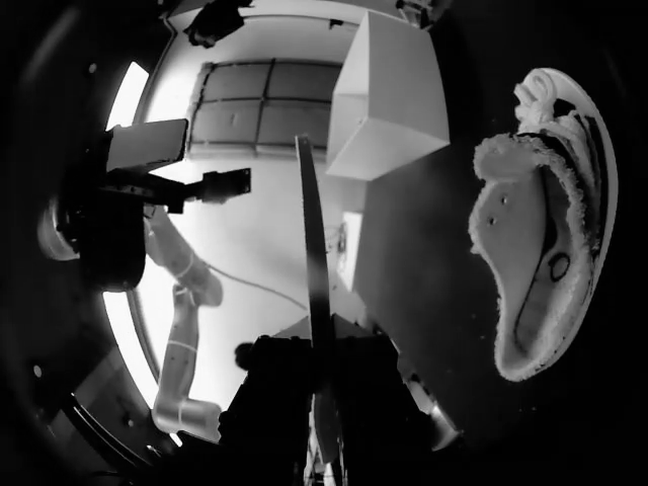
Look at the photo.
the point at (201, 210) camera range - 1.40 m
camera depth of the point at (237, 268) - 1.50 m
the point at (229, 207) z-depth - 1.42 m
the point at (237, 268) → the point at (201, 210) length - 0.52 m
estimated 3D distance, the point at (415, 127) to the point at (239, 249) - 1.45 m
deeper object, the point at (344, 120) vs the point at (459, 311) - the point at (344, 120)
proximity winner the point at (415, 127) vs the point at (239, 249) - the point at (415, 127)
